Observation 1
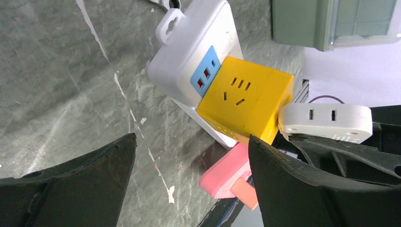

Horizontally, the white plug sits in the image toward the right.
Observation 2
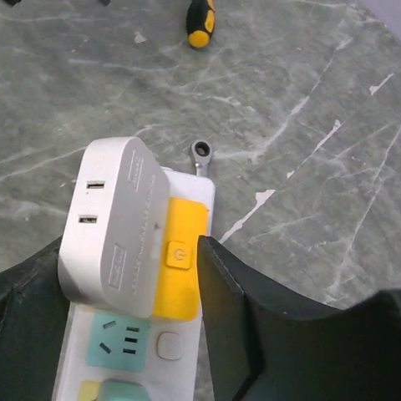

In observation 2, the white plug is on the left.
